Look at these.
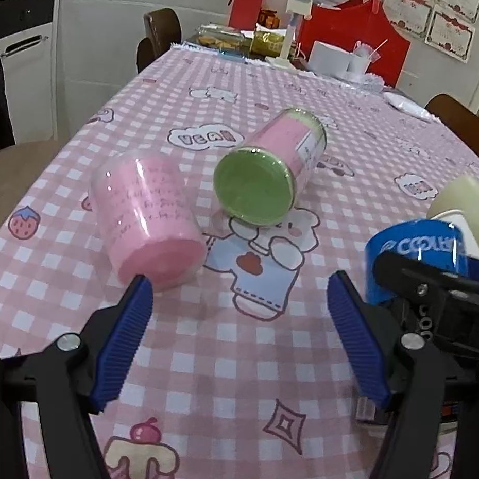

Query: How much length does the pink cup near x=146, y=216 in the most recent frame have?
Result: 8.6 cm
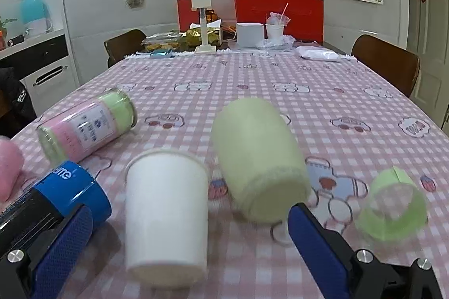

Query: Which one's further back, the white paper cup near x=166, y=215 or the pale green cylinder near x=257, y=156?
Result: the pale green cylinder
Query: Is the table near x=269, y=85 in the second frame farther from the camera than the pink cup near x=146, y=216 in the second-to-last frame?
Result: yes
